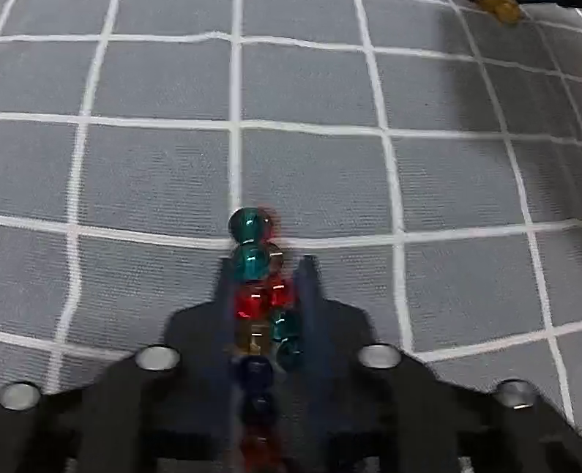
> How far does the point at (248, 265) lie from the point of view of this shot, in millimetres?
Its depth is about 111 millimetres.
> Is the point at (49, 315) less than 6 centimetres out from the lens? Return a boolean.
False
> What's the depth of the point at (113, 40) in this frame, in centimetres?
The depth is 14.3 centimetres.
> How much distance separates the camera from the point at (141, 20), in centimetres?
Depth: 14.8 centimetres.
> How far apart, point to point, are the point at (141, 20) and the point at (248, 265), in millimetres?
Close to 105 millimetres.
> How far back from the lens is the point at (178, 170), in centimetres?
Roughly 13.0 centimetres from the viewpoint.
